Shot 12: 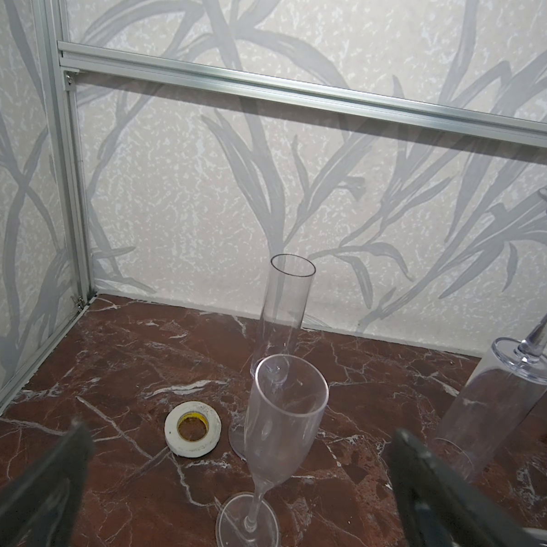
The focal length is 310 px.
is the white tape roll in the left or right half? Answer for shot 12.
Left
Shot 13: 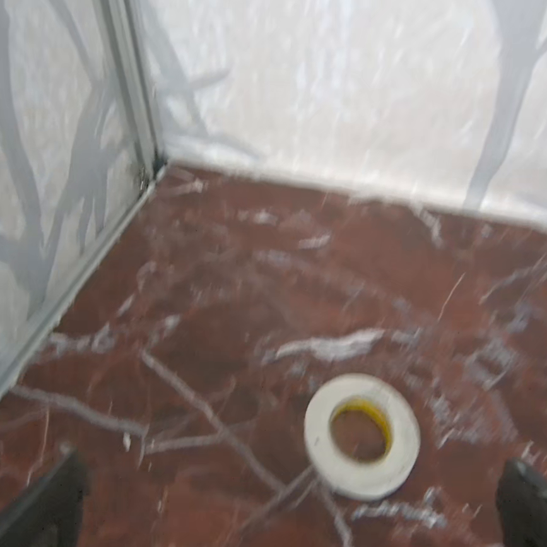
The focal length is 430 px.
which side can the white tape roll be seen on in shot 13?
Right
